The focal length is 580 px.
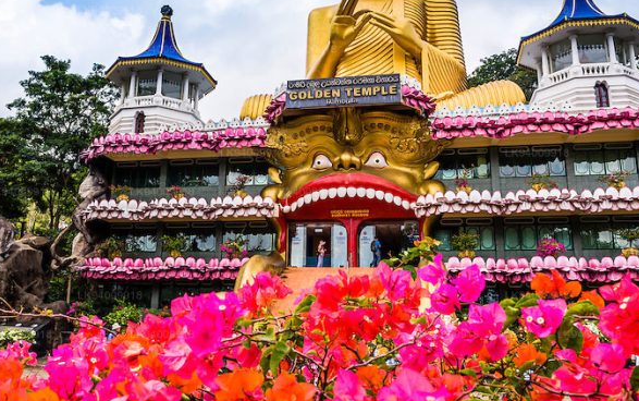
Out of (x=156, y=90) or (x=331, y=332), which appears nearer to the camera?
(x=331, y=332)

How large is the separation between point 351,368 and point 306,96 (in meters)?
12.1

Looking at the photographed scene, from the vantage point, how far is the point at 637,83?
61.3ft

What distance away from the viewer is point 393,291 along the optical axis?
7.90 ft

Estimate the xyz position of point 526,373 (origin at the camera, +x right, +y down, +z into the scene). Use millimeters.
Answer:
(828, 695, 2488)

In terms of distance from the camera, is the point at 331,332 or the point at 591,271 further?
the point at 591,271

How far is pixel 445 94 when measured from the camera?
17.9m

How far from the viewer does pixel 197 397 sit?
6.30 feet

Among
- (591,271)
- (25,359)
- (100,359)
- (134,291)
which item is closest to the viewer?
(100,359)

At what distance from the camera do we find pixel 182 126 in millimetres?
20116

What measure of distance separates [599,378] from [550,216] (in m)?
15.5

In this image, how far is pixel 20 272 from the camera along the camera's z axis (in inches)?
761

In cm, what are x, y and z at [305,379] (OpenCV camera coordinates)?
(-6, 68, 225)

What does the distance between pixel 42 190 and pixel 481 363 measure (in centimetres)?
2513

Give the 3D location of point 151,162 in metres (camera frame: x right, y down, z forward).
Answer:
(-5.63, -1.26, 18.89)

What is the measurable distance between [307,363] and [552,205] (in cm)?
1443

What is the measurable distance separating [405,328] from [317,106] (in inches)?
459

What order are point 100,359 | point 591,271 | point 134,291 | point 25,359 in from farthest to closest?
point 134,291 > point 591,271 > point 25,359 > point 100,359

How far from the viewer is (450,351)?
2237mm

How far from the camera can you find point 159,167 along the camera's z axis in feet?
61.8

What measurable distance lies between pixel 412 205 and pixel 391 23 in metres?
6.03

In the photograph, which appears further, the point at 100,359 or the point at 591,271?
the point at 591,271

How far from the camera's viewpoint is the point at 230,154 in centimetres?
1815
